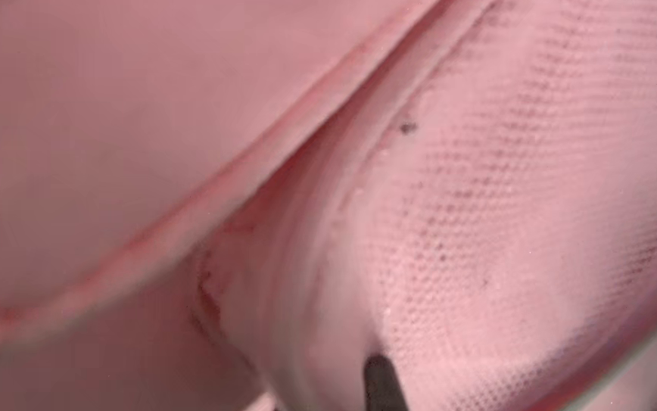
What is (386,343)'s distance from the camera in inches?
3.99

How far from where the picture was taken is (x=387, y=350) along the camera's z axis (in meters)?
0.103

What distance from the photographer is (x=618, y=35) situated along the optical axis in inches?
3.58

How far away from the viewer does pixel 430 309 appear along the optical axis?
106mm

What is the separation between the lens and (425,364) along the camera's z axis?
11.2 centimetres

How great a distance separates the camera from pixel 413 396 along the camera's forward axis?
0.113 m

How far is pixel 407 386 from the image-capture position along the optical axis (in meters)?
0.111
